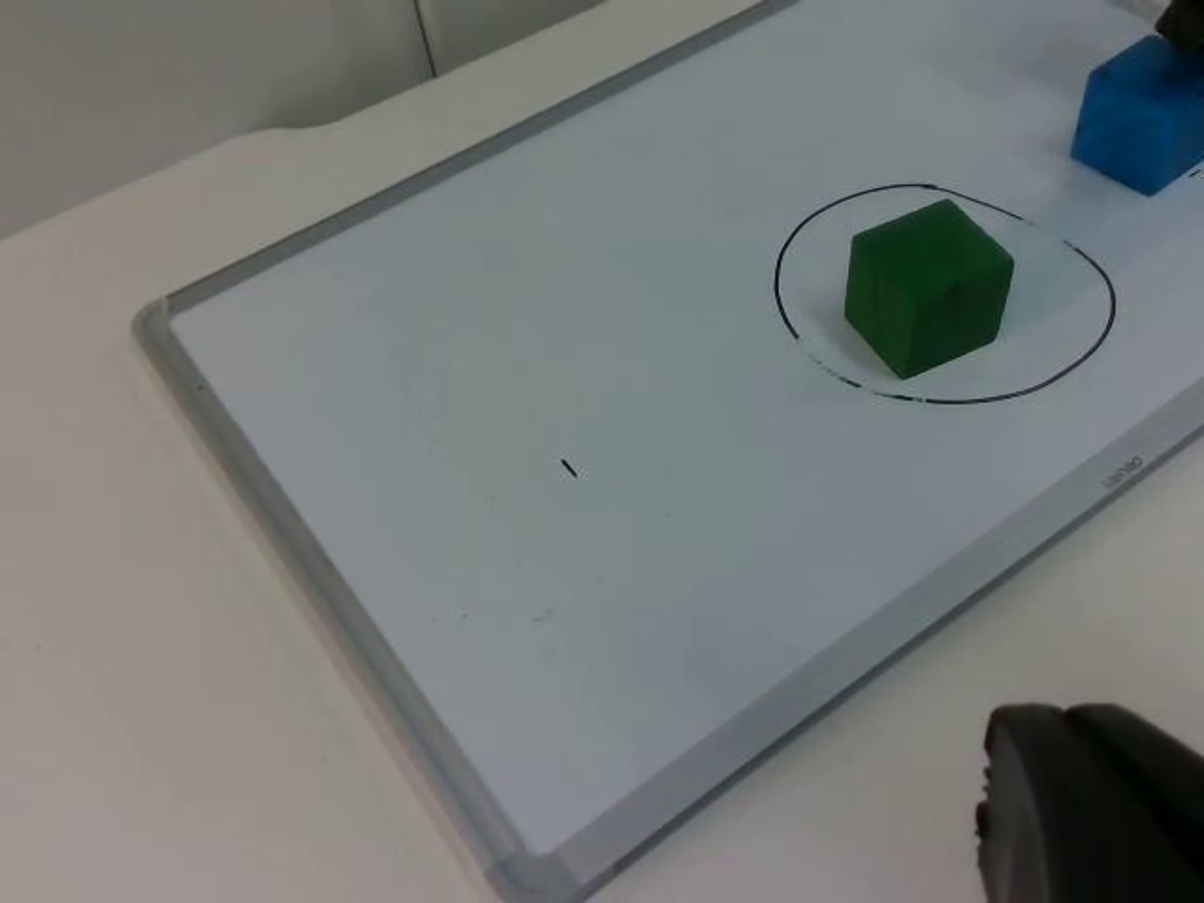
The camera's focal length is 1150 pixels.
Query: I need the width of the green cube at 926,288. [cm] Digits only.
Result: 7.4
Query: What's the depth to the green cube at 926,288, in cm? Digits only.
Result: 48.2
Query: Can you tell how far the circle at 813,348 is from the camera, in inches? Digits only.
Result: 21.1
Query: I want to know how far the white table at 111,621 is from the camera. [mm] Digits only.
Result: 483
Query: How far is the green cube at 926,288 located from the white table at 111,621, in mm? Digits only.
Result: 365
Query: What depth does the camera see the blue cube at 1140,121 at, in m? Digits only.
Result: 0.556
